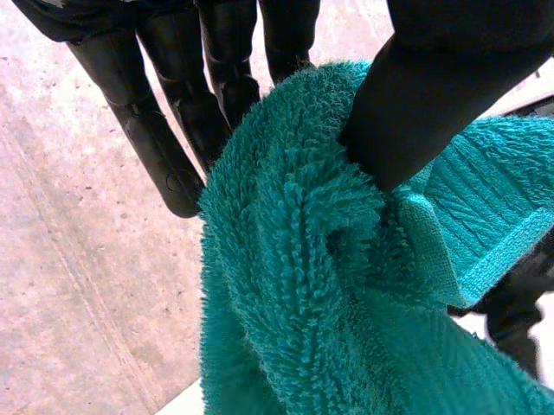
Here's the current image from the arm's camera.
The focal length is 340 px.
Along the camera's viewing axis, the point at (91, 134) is 25 inches out.
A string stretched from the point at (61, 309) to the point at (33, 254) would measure 4 inches.
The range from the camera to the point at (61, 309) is 22 inches.
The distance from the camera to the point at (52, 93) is 24 inches.
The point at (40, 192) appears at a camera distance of 23 inches.
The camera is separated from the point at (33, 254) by 22 inches.
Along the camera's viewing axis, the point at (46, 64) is 24 inches out.
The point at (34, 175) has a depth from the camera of 23 inches.
